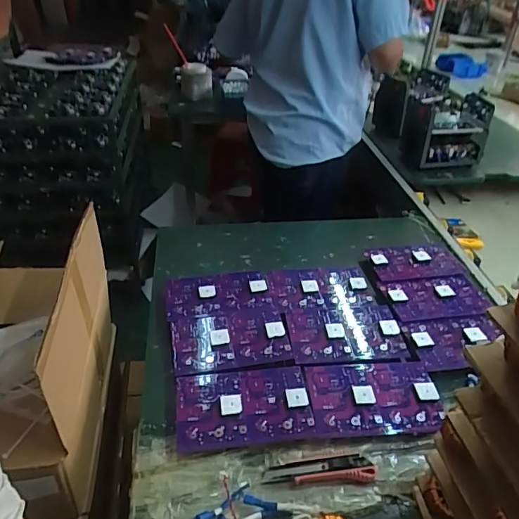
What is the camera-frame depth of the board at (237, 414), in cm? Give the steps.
Edges: (176, 416), (309, 402)
Physical span across the line of sight ≈ 20.3 cm
Span in pixels = √((309 - 176)² + (416 - 402)²) = 134 px
Focal length ≈ 460 px
Distance = focal length × physical span / span in pixels = 460 × 20.3 / 134 = 69.7 cm
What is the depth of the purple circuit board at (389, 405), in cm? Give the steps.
Edges: (310, 403), (439, 396)
Physical span across the line of sight ≈ 20.1 cm
Span in pixels = √((439 - 310)² + (403 - 396)²) = 129 px
Distance = focal length × physical span / span in pixels = 460 × 20.1 / 129 = 71.7 cm
